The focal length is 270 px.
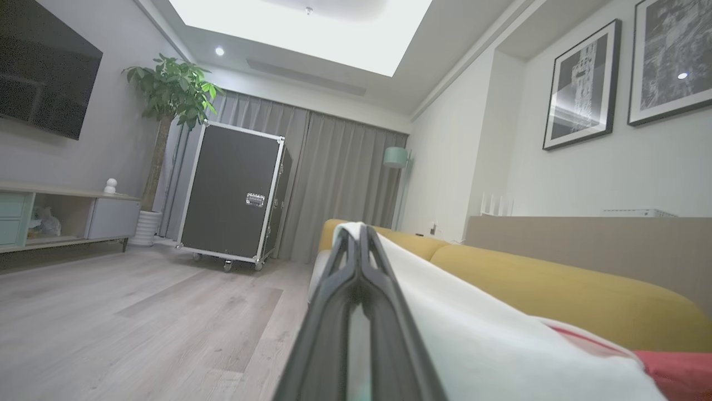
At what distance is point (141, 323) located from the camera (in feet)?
4.166

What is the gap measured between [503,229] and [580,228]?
1.537ft

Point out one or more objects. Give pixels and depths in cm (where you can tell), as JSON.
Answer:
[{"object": "potted plant", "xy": [173, 89], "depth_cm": 258.5}, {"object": "black wheeled case", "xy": [234, 200], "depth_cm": 240.6}, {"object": "white cloth", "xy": [473, 328]}, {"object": "low TV cabinet", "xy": [61, 215], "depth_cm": 185.4}]

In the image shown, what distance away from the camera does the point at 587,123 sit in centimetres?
142.1

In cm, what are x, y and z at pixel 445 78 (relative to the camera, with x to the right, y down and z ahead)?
(91.7, -139.8, 278.9)

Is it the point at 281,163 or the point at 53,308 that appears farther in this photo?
the point at 281,163

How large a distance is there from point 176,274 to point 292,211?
166.6cm

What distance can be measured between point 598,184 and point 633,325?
995 millimetres

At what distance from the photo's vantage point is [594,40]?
1.473m

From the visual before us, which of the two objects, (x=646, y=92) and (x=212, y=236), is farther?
(x=212, y=236)

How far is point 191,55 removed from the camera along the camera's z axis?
3280 millimetres

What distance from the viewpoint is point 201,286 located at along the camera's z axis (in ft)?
6.356

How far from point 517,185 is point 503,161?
0.693ft

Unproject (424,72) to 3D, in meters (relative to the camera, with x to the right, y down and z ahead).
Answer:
(0.714, -1.483, 2.832)

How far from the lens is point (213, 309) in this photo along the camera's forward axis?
1.590 metres

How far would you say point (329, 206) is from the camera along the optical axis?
3636mm

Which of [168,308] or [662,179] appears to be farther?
[168,308]

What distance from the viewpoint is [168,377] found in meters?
0.951
